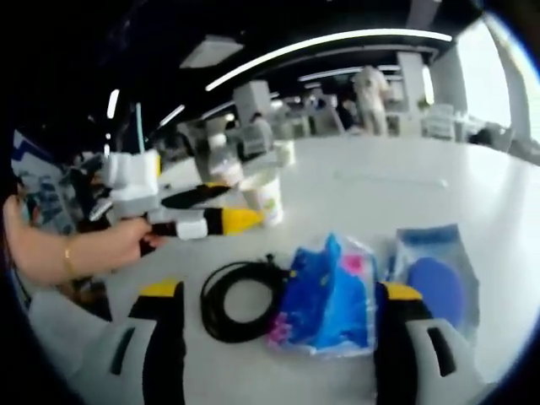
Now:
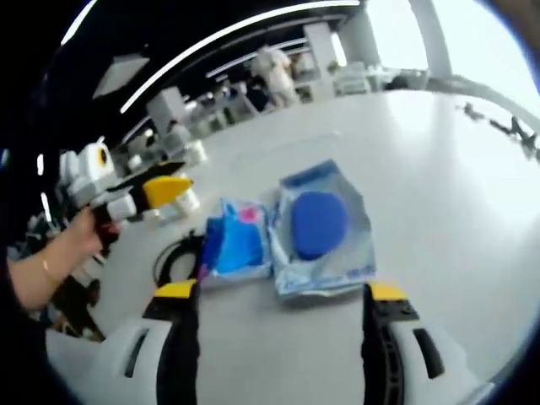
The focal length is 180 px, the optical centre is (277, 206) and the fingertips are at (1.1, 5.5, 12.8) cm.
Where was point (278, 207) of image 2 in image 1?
[393, 267]
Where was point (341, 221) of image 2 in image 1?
[458, 307]
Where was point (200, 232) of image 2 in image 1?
[284, 264]
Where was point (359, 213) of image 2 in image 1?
[472, 302]
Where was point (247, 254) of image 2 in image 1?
[349, 319]
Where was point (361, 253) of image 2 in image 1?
[465, 351]
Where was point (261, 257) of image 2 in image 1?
[366, 329]
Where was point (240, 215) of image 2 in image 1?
[345, 261]
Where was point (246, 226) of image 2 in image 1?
[351, 279]
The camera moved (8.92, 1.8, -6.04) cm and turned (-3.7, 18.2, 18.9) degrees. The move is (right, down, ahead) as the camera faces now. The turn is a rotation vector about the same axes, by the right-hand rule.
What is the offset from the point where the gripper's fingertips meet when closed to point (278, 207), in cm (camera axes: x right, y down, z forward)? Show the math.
Match in image 1: (393, 267)
Lens distortion: too large to triangulate
Depth ≈ 27.4 cm
Right of the camera ≈ 0.2 cm
Down from the camera ≈ 0.3 cm
Offset = (right, down, depth) - fingertips = (0.2, 0.3, 27.4) - (1.1, 5.5, 12.8) = (-0.9, -5.2, 14.6) cm
Between the fingers? no
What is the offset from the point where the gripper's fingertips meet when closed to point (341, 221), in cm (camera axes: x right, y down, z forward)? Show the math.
Match in image 1: (458, 307)
Lens distortion: too large to triangulate
Depth ≈ 20.5 cm
Right of the camera ≈ 7.6 cm
Down from the camera ≈ 1.8 cm
Offset = (right, down, depth) - fingertips = (7.6, 1.8, 20.5) - (1.1, 5.5, 12.8) = (6.5, -3.7, 7.7) cm
Between the fingers? no
